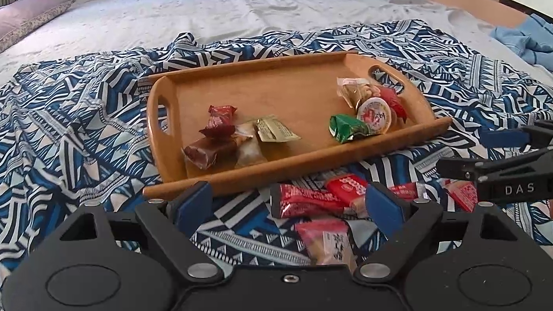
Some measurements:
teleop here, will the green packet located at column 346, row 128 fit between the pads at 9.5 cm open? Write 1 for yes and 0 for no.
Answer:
1
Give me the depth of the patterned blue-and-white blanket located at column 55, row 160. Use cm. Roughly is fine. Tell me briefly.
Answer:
The depth of the patterned blue-and-white blanket is 25 cm.
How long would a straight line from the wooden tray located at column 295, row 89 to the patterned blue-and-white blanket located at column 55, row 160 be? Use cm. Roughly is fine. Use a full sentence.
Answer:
A string stretched from the wooden tray located at column 295, row 89 to the patterned blue-and-white blanket located at column 55, row 160 would measure 35 cm.
